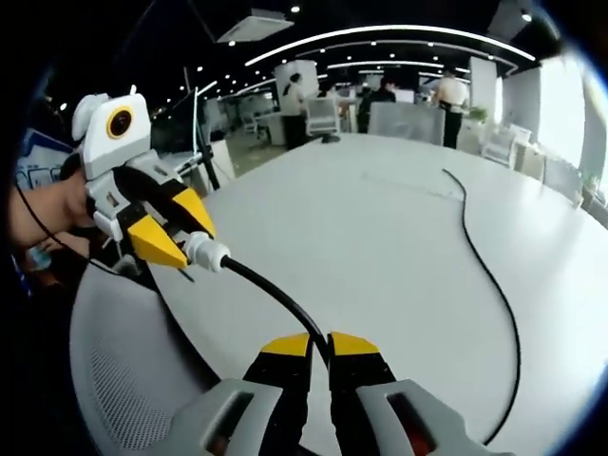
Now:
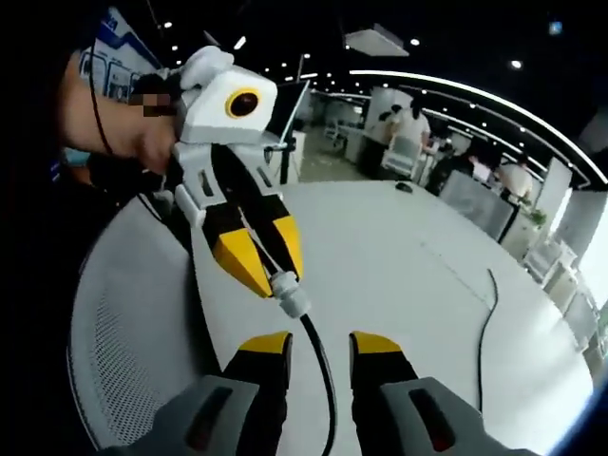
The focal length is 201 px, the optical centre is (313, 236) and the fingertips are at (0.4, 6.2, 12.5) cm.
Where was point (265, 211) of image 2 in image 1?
[166, 195]
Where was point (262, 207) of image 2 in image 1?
[163, 193]
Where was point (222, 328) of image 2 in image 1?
[213, 341]
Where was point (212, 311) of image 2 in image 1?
[197, 331]
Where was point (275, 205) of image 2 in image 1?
[173, 187]
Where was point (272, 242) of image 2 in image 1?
[175, 215]
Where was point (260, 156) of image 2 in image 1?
[154, 158]
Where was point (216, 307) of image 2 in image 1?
[200, 327]
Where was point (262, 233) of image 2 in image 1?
[166, 212]
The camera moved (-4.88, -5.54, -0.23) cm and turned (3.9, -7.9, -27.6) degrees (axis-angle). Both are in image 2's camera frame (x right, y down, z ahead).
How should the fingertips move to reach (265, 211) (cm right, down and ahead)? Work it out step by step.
Same point in image 1: (166, 195)
Lens distortion: too large to triangulate
Depth: about 14.5 cm
Right of the camera = (x - centre x) * depth / focal length = (265 - 313) * 14.5 / 201 = -3.5 cm
Down from the camera = (y - centre y) * depth / focal length = (211 - 236) * 14.5 / 201 = -1.8 cm
Offset = (right, down, depth) - fingertips = (-3.5, -1.8, 14.5) - (0.4, 6.2, 12.5) = (-3.9, -8.0, 2.0) cm
Between the fingers? no
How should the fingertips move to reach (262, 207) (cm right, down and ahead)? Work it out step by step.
Same point in image 1: (163, 193)
Lens distortion: too large to triangulate
Depth: about 14.6 cm
Right of the camera = (x - centre x) * depth / focal length = (262 - 313) * 14.6 / 201 = -3.7 cm
Down from the camera = (y - centre y) * depth / focal length = (207 - 236) * 14.6 / 201 = -2.1 cm
Offset = (right, down, depth) - fingertips = (-3.7, -2.1, 14.6) - (0.4, 6.2, 12.5) = (-4.1, -8.3, 2.1) cm
Between the fingers? no
